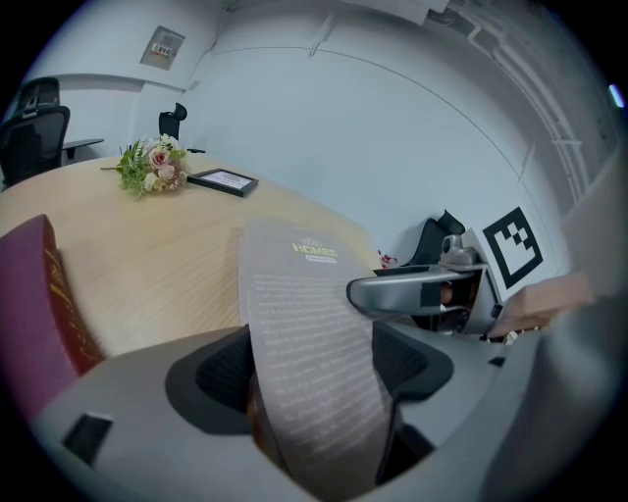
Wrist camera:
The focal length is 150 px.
> Locate any cover with one point. Not visible? Then just say "none".
(295, 295)
> Which sits in front relative to the camera, point (261, 262) or point (386, 132)?
point (261, 262)
> Measure the straight-line distance from point (405, 145) to point (366, 186). Report lengths in cm.
52.8
